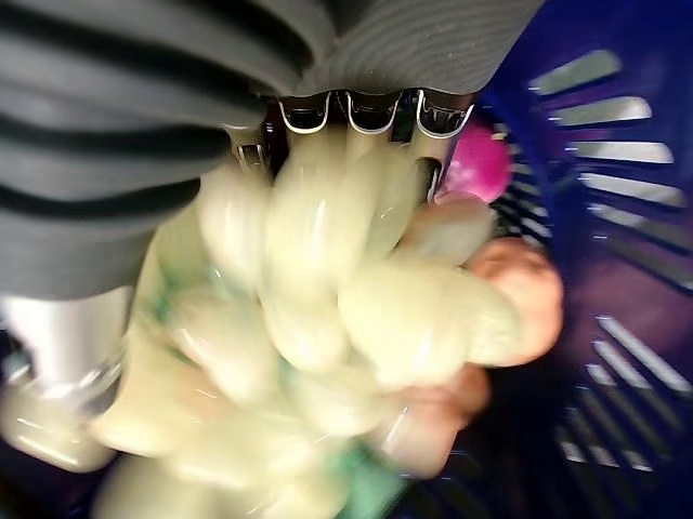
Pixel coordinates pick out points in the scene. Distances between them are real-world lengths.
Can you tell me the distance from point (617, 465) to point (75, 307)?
0.252 meters

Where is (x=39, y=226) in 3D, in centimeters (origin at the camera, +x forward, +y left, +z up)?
(4.8, 3.9, 0.7)

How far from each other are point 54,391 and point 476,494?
24.6 centimetres

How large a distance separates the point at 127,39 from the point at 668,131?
16.7 cm

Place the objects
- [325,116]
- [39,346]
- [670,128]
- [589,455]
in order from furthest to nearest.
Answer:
[589,455] > [670,128] > [325,116] > [39,346]

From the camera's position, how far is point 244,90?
6.1cm

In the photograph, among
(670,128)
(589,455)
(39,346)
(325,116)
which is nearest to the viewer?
(39,346)

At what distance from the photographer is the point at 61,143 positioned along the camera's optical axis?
42 millimetres

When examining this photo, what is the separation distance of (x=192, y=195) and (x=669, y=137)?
6.36 inches

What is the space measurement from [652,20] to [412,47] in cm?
8.8

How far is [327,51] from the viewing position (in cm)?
6.8

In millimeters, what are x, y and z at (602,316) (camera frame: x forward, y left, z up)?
(199, -158, -23)

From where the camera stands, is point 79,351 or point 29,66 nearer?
point 29,66

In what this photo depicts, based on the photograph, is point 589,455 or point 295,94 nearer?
point 295,94

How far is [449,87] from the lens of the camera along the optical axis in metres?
0.084

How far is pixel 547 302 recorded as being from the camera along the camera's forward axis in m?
0.228

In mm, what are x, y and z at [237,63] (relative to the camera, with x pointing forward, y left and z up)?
(54, 14, 33)

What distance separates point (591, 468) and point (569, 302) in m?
0.098

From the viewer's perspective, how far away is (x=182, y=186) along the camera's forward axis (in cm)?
6.3

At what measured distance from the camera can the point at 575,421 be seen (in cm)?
21.7

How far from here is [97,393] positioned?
0.257 ft

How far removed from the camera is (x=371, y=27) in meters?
0.066

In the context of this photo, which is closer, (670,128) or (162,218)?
(162,218)
